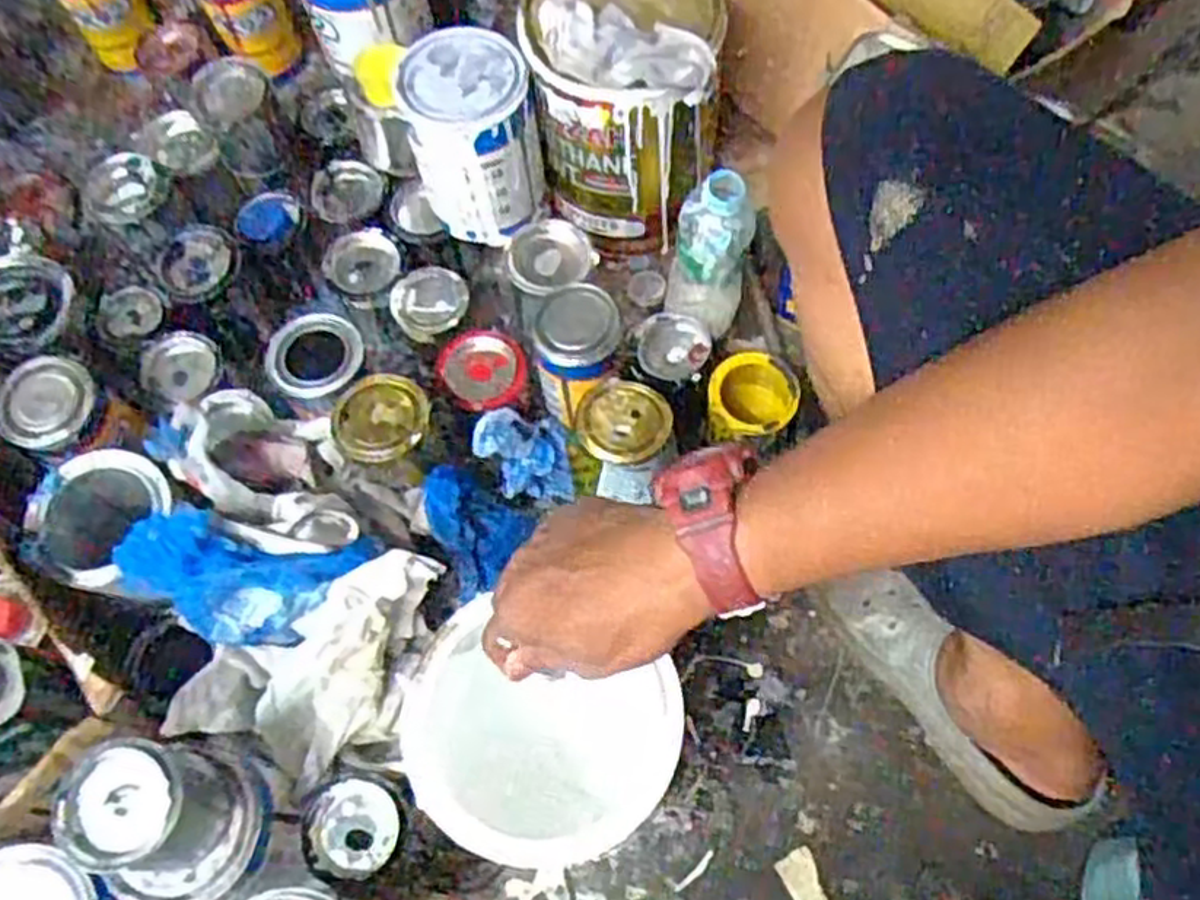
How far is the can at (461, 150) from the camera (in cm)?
81.6
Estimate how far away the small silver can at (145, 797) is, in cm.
59.3
